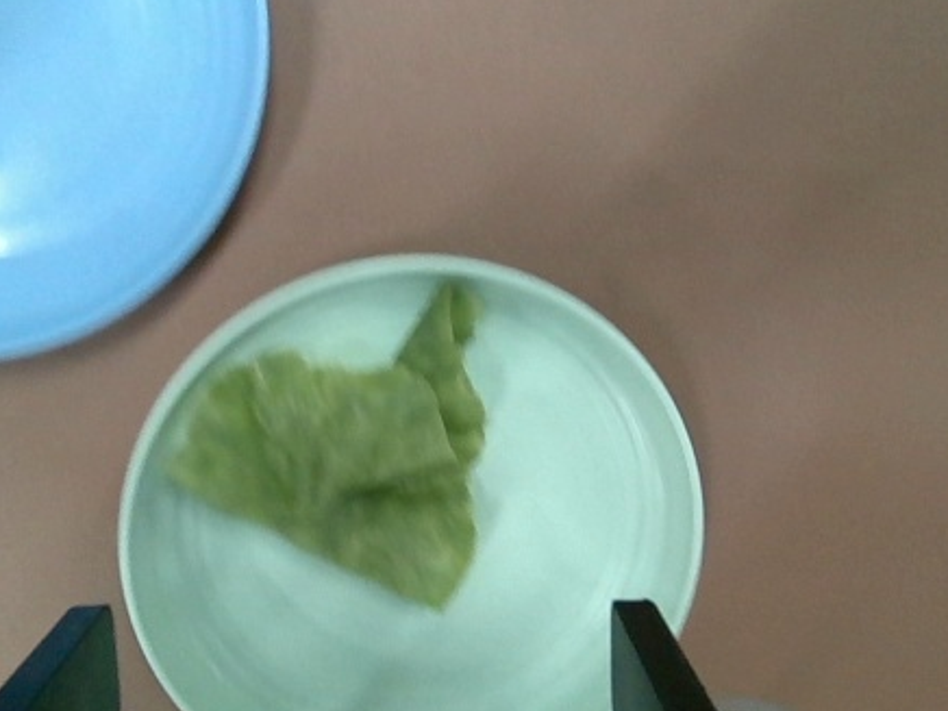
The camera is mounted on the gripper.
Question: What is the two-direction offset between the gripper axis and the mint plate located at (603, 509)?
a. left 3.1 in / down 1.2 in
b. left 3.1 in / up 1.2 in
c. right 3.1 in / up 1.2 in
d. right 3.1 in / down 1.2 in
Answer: d

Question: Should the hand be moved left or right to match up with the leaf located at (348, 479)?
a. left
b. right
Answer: a

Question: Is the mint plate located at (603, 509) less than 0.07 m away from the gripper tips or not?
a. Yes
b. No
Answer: b

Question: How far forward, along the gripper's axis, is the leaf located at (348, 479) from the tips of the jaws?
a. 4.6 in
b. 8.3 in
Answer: a

